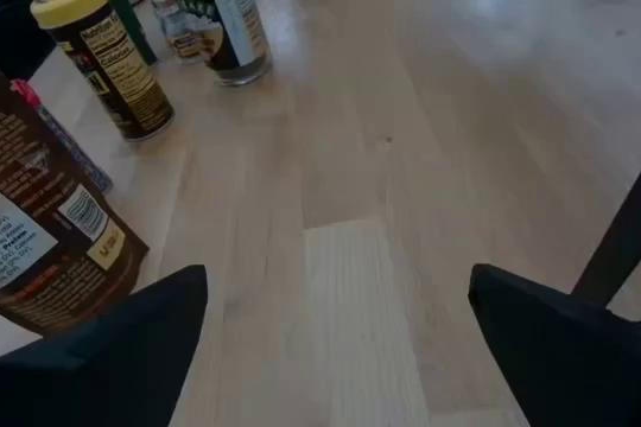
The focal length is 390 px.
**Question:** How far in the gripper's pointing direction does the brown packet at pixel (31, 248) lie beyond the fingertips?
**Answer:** around 0.059 m

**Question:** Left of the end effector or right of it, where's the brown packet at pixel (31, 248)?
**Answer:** left

